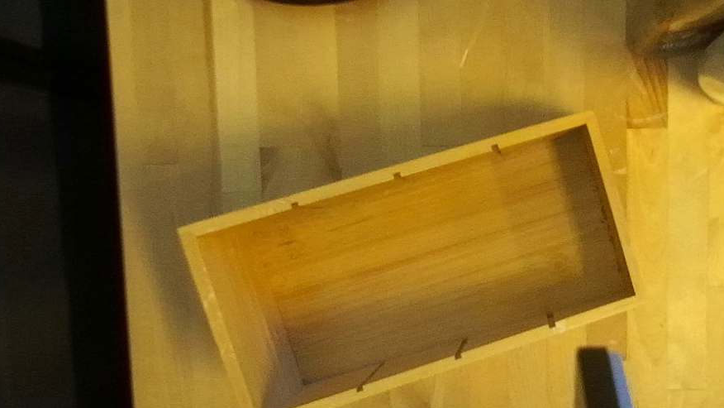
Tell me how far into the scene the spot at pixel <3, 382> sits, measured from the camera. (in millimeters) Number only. 751
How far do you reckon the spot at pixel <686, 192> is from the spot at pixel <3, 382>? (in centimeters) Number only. 56.2
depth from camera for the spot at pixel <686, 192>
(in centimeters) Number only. 57.6
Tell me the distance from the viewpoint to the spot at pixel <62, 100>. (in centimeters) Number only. 87.6
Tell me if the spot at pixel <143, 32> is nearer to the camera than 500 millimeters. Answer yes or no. No
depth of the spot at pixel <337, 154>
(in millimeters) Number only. 622
